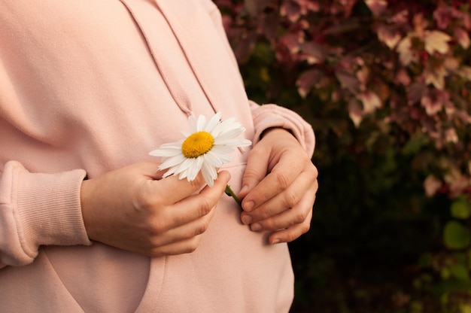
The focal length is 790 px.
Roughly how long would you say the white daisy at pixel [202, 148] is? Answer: approximately 0.087 m
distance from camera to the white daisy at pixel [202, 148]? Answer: approximately 0.730 m
